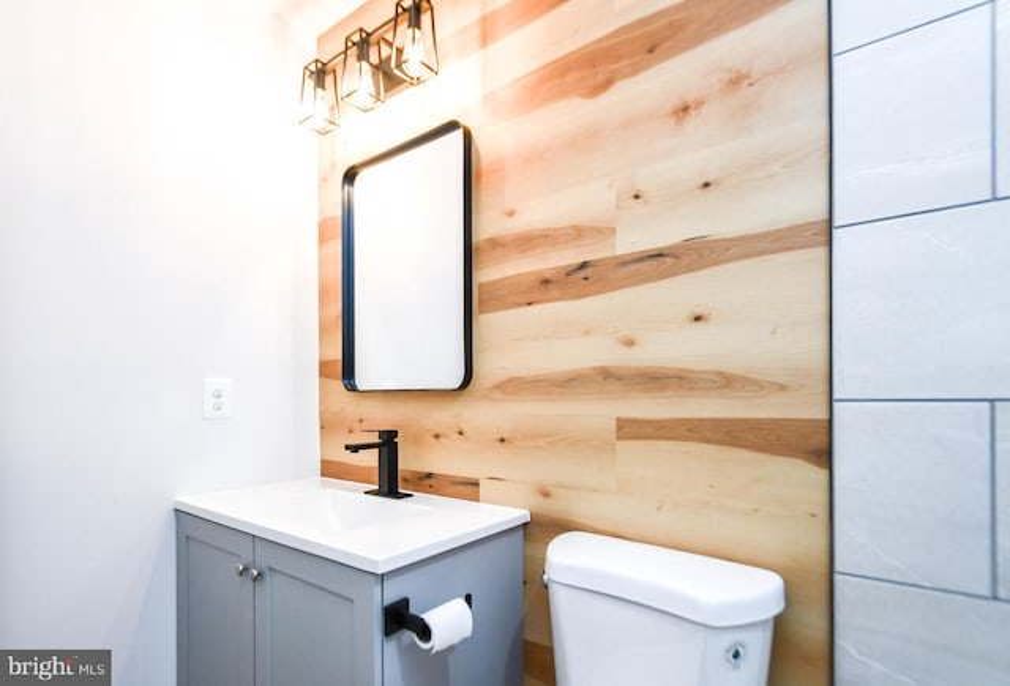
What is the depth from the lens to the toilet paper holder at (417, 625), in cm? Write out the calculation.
Opposite edges: (383, 613), (471, 609)
Physical size parallel to the image plane ≈ 15.3 cm
Apparent size = √((471 - 383)² + (613 - 609)²) = 88 px
Focal length ≈ 540 px
Depth = focal length · physical size / apparent size = 540 · 15.3 / 88 = 93.9 cm
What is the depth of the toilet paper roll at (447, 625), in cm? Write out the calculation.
Opposite edges: (414, 641), (472, 613)
Physical size parallel to the image plane ≈ 11.1 cm
Apparent size = √((472 - 414)² + (641 - 613)²) = 64 px
Depth = focal length · physical size / apparent size = 540 · 11.1 / 64 = 93.7 cm
